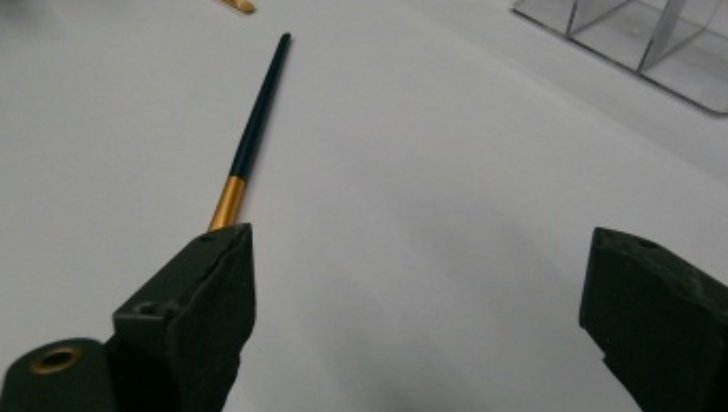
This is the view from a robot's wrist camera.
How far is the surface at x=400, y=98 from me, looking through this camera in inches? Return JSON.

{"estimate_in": 8.9}

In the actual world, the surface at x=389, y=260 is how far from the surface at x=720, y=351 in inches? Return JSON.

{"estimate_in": 4.5}

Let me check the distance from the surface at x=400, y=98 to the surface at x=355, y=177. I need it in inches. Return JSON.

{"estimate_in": 2.1}

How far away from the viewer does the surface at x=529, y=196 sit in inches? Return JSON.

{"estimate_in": 7.1}

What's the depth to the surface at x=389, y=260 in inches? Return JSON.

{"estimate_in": 6.7}

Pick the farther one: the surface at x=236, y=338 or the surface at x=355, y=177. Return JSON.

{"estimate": "surface at x=355, y=177"}

